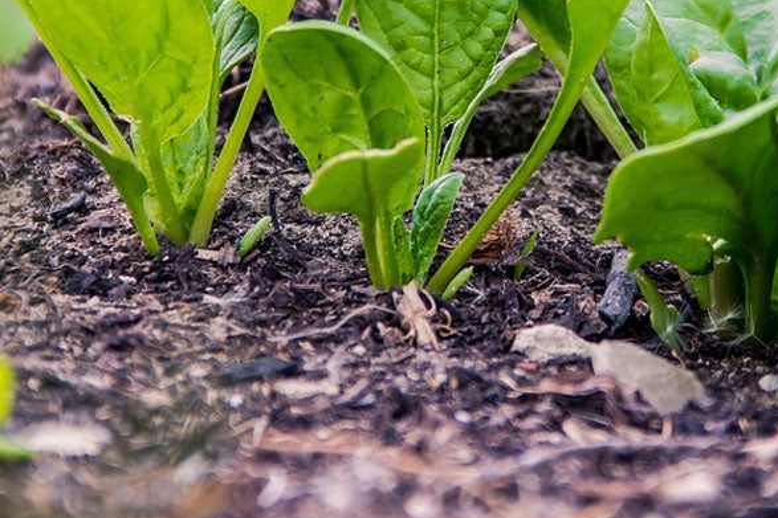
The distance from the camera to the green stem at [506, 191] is 42.9 centimeters.
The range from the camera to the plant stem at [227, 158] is 44.1 centimeters.
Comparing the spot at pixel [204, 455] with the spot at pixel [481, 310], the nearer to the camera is the spot at pixel [204, 455].
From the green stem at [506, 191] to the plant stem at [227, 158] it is 6.0 centimeters.
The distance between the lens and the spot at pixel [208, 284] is 43.0 centimeters.
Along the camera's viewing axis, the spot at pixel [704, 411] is 39.8 centimeters out.
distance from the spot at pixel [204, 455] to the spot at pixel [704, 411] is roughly 9.2 centimeters
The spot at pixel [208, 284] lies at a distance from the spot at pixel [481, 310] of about 5.5 centimeters.
